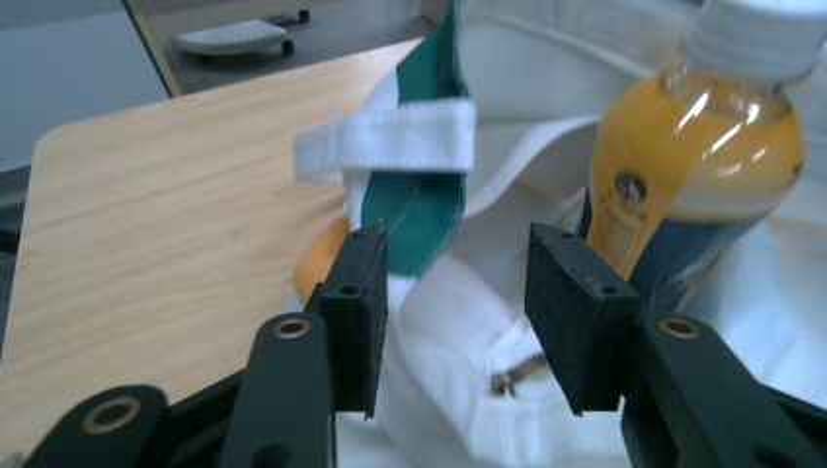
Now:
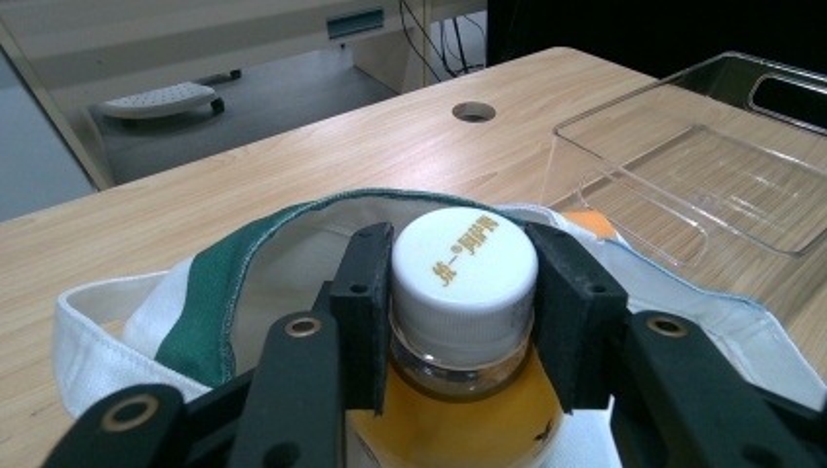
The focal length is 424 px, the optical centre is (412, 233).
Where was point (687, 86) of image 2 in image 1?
out of view
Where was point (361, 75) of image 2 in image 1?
[428, 24]
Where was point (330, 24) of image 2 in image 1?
out of view
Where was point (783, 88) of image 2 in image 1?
out of view
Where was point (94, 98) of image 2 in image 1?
[183, 27]
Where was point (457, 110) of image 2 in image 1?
hidden
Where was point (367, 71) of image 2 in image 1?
[434, 20]
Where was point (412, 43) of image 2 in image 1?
out of view
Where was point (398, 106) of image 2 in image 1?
hidden
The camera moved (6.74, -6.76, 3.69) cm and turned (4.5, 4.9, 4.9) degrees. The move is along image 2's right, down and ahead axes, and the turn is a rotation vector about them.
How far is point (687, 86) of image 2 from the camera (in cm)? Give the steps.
Same point in image 1: out of view, so can't triangulate
Depth ≈ 39.4 cm
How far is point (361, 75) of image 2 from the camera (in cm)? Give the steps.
Same point in image 1: (428, 24)
Lens distortion: small
Corrected for the turn = (428, 24) rotated by (-4.5, -4.9, -4.9) degrees = (376, 64)
Disparity in x = 376 - 361 = 15 px
Pixels from centre = 376 - 412 = -36 px
Depth = (focal length × move right - pixels from centre × move ahead) / disparity = (424 × 6.74 - (-36) × 3.69) / 15 = (2857.76 - (-132.84)) / 15 = 2990.6 / 15 = 199.4 cm
